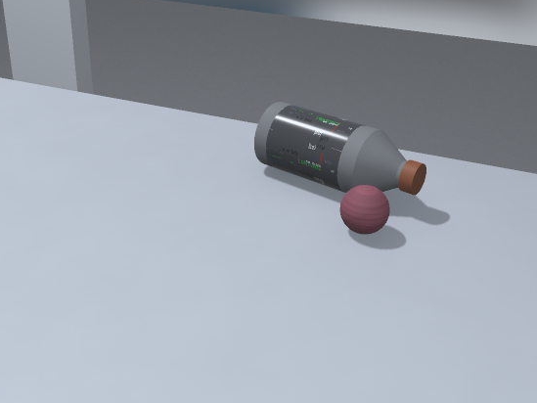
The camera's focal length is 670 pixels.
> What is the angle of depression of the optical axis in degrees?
28
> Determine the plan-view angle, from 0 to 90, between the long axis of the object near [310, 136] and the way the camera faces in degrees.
54
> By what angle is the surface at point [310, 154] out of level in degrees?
78
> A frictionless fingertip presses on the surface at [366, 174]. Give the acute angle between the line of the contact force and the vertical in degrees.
86
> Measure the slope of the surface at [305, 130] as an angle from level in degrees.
43
